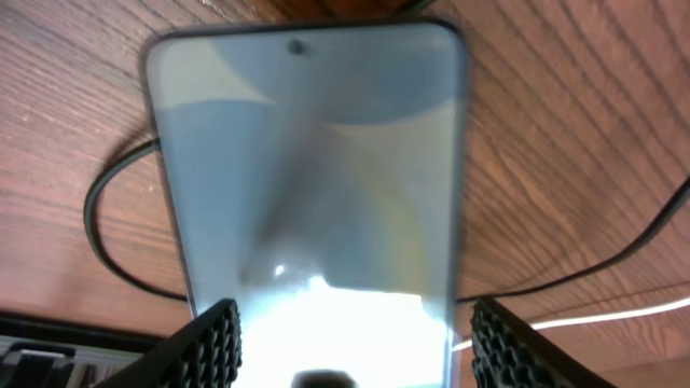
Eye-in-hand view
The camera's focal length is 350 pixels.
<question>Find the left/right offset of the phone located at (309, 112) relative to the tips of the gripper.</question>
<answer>left by 12 millimetres</answer>
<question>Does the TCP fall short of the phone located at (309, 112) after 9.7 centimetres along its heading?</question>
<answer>no</answer>
